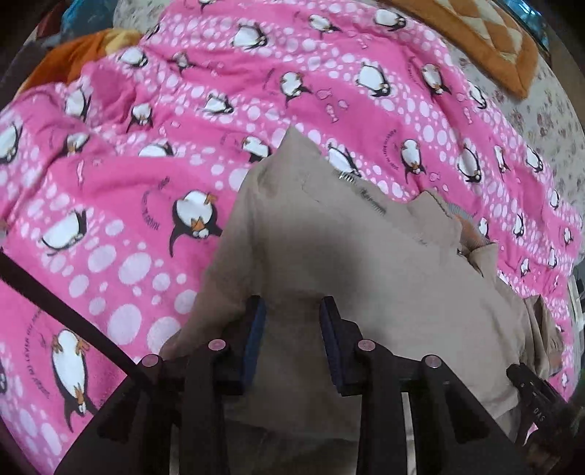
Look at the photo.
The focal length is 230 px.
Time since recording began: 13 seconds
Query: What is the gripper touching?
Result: Plain grey-brown fabric
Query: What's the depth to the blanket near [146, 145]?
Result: 183 mm
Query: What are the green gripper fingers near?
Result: The fingers are black, near grey-brown cloth.
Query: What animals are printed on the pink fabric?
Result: Penguins
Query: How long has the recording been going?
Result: It has been going for 13 seconds.
